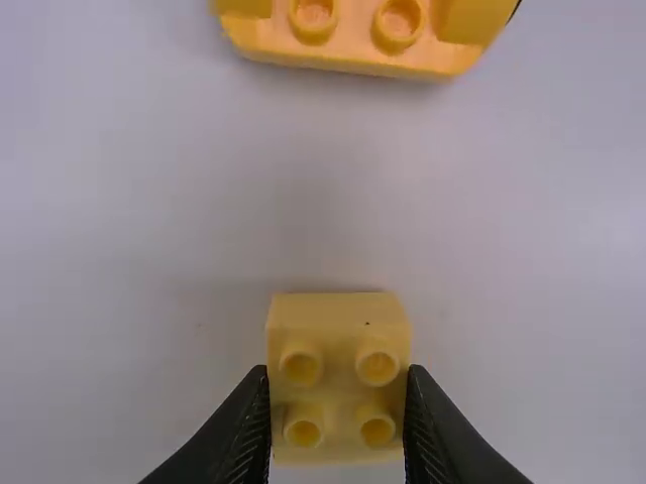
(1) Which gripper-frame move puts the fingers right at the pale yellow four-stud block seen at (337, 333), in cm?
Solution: Right by 0.1 centimeters, up by 2.0 centimeters, back by 0.4 centimeters.
